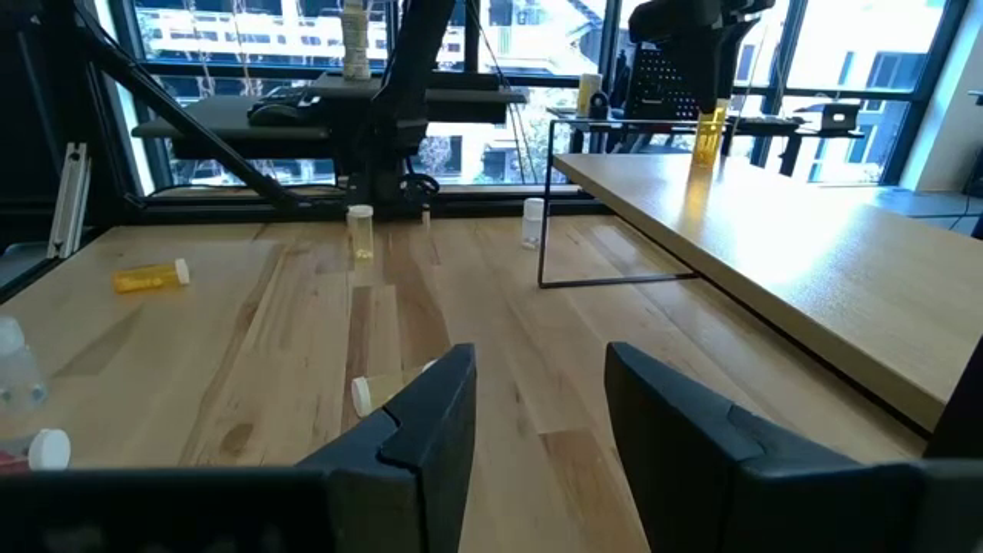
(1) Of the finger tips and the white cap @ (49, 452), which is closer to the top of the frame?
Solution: the finger tips
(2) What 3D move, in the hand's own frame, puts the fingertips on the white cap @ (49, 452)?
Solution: left 270 mm, then down 137 mm, then forward 132 mm
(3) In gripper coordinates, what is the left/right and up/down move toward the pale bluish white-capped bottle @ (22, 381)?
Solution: left 331 mm, then down 124 mm
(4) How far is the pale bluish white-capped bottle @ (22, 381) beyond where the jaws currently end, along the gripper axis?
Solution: 187 mm
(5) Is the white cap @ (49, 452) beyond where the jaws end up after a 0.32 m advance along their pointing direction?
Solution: no
